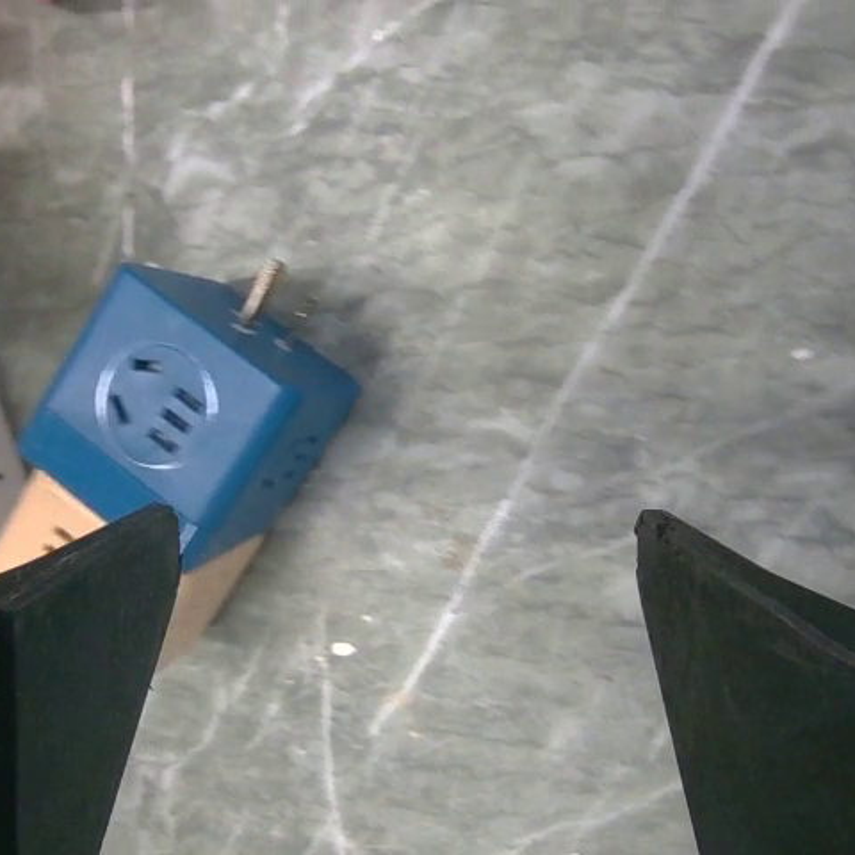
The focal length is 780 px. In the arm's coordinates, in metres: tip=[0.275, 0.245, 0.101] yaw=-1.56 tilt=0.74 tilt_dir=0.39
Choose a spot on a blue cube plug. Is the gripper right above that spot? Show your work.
Blue cube plug: pixel (196, 405)
Going straight down, the gripper lands at: (512, 430)
Error right in the image ≈ -0.066 m
Error up in the image ≈ 0.015 m
Image right, in the arm's axes = (cos(yaw), sin(yaw)) = (cos(-1.56), sin(-1.56)) = (0.011, -1.000)
Image up, in the arm's axes = (-sin(yaw), cos(yaw)) = (1.000, 0.011)
Move = error right × image right + error up × image up = -0.066 × (0.011, -1.000) + 0.015 × (1.000, 0.011) = (0.014, 0.066) m
New position = tip + move = (0.275, 0.245) + (0.014, 0.066) = (0.289, 0.311) m
Distance to move = √(0.014² + 0.066²) = 0.067 m
Lined up (within 0.02 m)? 0.067 ≥ 0.02, so no
